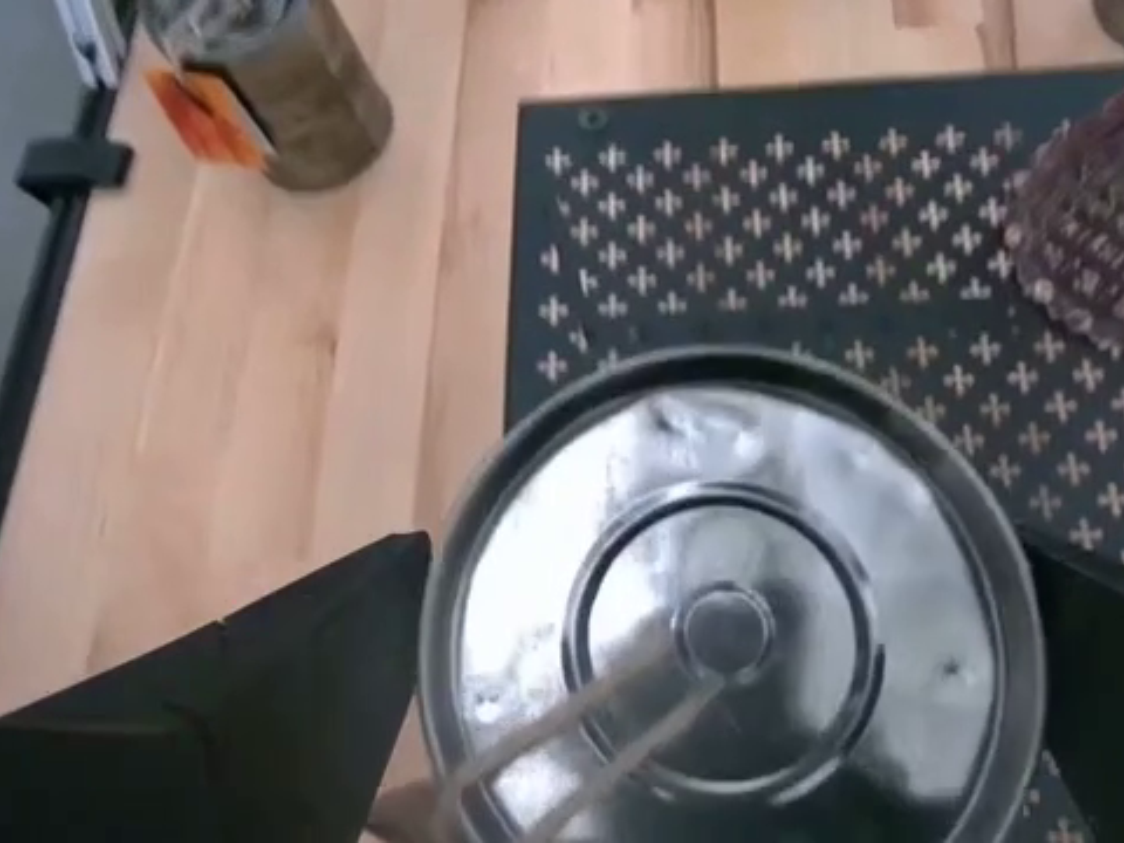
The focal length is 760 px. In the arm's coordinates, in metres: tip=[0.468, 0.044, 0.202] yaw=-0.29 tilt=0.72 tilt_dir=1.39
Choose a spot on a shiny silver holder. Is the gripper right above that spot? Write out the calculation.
Shiny silver holder: at (724, 614)
Where the gripper would land: (715, 555)
Offset right in the image ≈ 0.002 m
Offset up in the image ≈ -0.009 m
Image right, in the arm's axes = (cos(yaw), sin(yaw)) = (cos(-0.29), sin(-0.29)) = (0.958, -0.286)
Image up, in the arm's axes = (-sin(yaw), cos(yaw)) = (0.286, 0.958)
Move = offset right · image right + offset up · image up = 0.002 · (0.958, -0.286) + (-0.009) · (0.286, 0.958) = (-0.001, -0.009) m
Target = tip + move = (0.468, 0.044) + (-0.001, -0.009) = (0.467, 0.035) m
Distance to move = √((-0.001)² + (-0.009)²) = 0.009 m
Lined up (within 0.02 m)? 0.009 < 0.02, so yes
